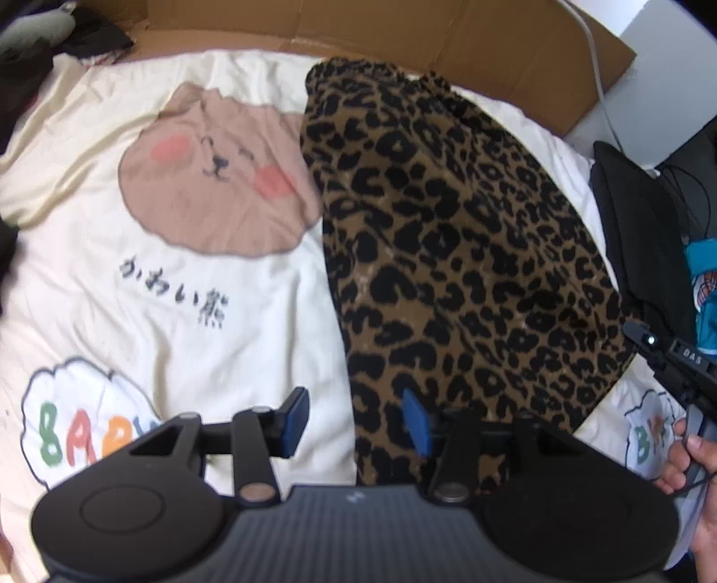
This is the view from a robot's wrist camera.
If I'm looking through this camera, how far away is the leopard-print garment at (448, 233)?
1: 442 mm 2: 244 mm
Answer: 2: 244 mm
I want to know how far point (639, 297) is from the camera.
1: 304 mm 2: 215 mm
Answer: 1: 304 mm
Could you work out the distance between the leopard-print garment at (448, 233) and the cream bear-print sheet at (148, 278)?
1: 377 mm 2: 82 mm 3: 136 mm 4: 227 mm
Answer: 4: 227 mm
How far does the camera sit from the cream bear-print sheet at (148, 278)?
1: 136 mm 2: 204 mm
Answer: 2: 204 mm
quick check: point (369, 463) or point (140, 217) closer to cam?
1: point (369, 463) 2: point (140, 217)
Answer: 1: point (369, 463)
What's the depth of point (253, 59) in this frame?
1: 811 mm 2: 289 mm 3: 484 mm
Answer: 2: 289 mm
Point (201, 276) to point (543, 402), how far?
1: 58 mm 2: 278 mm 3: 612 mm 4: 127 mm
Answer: 2: 278 mm
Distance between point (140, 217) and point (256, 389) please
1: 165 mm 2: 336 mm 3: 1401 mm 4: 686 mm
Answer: 1: 165 mm
